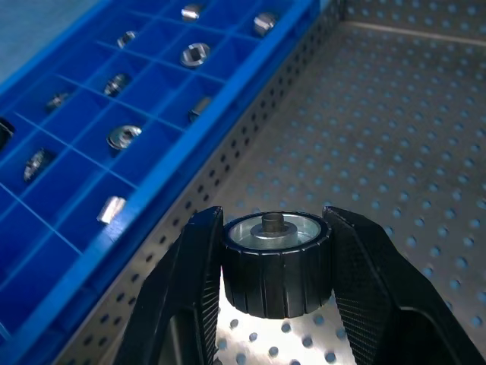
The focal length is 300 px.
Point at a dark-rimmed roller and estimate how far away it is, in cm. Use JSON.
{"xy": [275, 262], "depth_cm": 7.6}
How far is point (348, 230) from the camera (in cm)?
7.6
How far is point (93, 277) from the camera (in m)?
0.20
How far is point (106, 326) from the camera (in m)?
0.21
